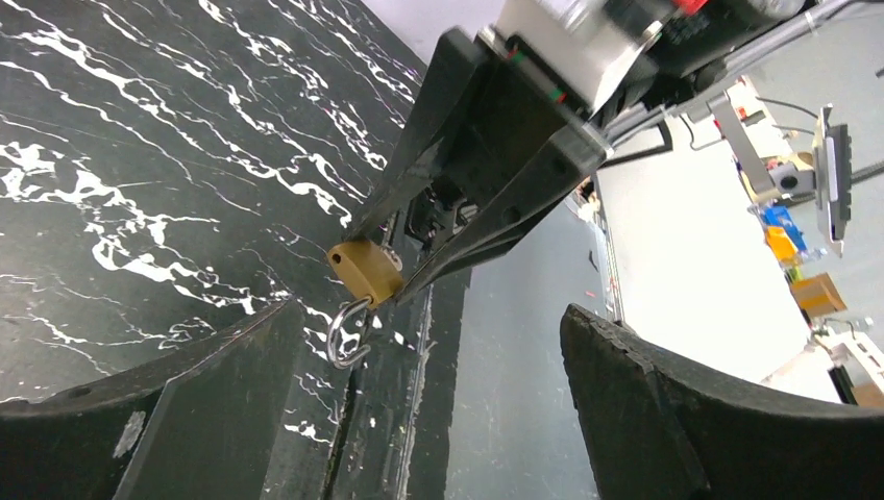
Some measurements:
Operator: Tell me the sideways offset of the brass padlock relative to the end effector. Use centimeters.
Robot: left 3.3 cm
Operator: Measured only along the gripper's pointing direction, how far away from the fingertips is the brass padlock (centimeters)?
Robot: about 5.8 cm
